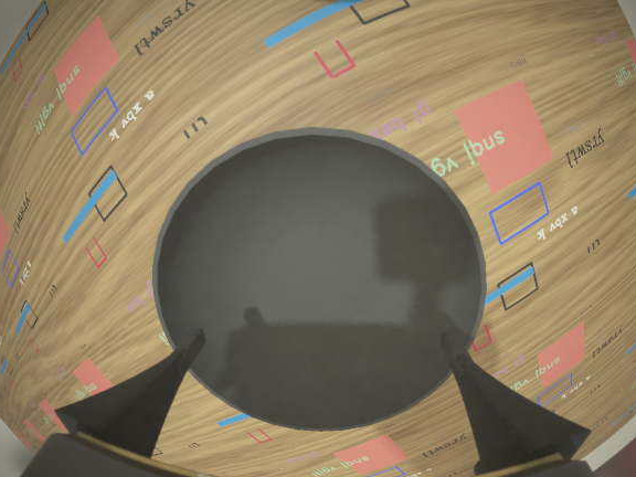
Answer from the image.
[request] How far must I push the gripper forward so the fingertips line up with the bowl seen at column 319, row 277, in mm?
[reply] 60 millimeters forward.
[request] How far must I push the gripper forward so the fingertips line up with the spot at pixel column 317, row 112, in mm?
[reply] 64 millimeters forward.
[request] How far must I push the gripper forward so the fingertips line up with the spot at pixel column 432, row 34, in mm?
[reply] 66 millimeters forward.
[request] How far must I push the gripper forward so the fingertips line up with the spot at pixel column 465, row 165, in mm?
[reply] 67 millimeters forward.
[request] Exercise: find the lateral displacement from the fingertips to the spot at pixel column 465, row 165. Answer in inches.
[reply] My estimate is 3.2 inches right.
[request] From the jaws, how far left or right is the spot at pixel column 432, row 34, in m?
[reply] Estimate: 0.062 meters right.
